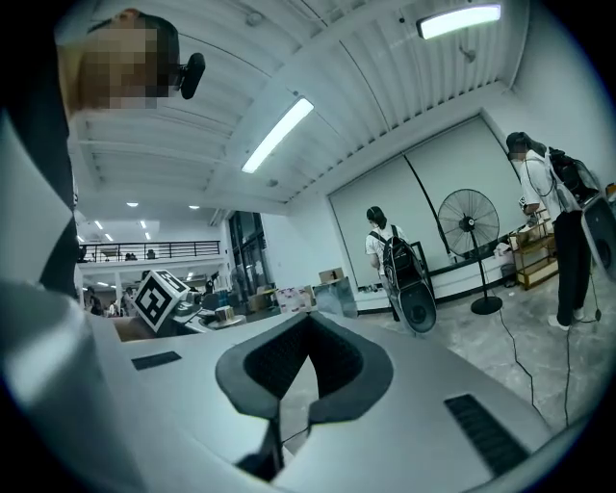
Answer this for the image: point (295, 189) closer to the camera than point (361, 212)? Write 1 for yes and 0 for no.
0

which one closer to camera, point (361, 210) or point (330, 137)?
point (330, 137)

Estimate how far from the lens point (293, 213) is.
3.81 m

depth from camera for point (279, 295)
3.18 m

How far from the camera would you say point (387, 127) is?
1.97 m

